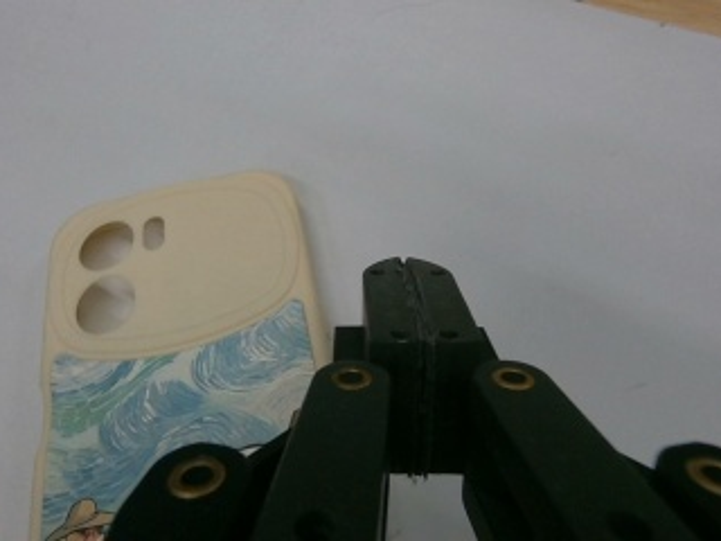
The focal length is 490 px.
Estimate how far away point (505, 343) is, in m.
0.146
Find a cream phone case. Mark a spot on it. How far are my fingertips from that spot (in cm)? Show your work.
Where the fingertips would meet: at (400, 298), depth ≈ 11.2 cm
Cream phone case: at (185, 334), depth ≈ 14.4 cm
Ahead = object depth − fingertip depth = 14.4 − 11.2 = 3.2 cm
Right of the fingertips ≈ -6.1 cm
Down from the fingertips ≈ 1.3 cm
Total distance = √(ahead² + right² + down²) = √(3.2² + (-6.1)² + 1.3²) = 7.0 cm
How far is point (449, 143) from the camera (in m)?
0.182
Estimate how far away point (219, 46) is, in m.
0.213
